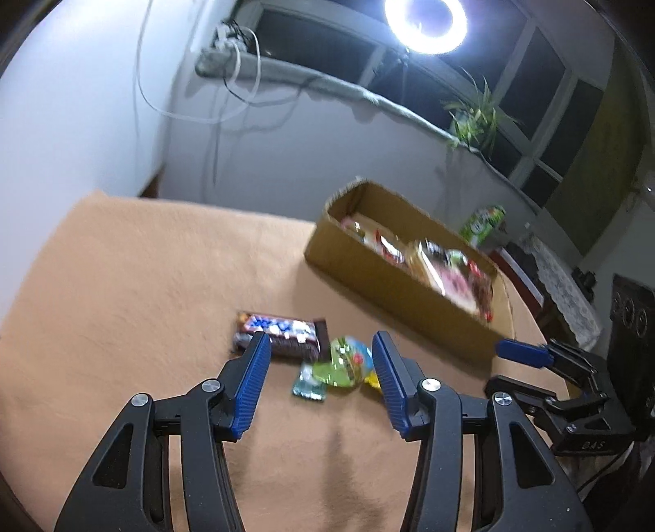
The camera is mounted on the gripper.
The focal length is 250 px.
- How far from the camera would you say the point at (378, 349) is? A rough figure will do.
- Roughly 0.11 m.
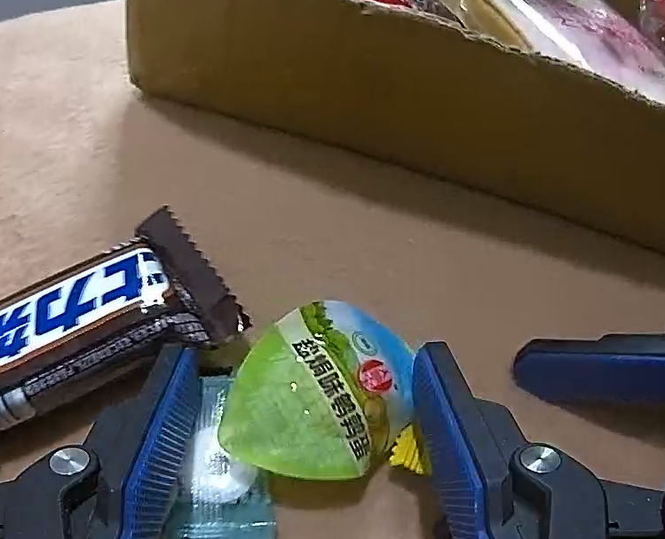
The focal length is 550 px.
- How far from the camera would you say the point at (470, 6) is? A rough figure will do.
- Roughly 0.21 m.
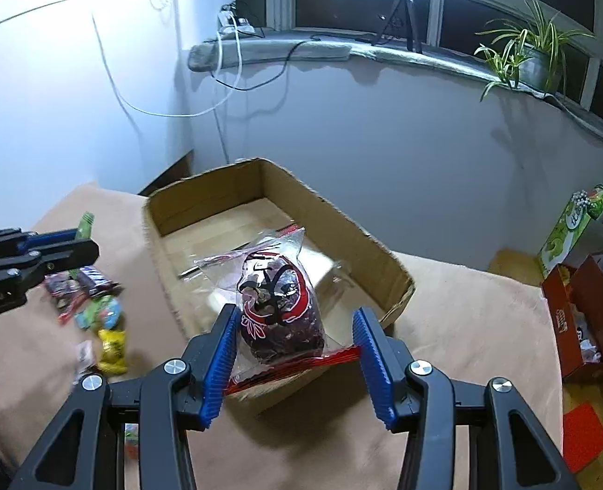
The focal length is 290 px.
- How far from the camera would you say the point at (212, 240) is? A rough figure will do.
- Roughly 0.33 m.
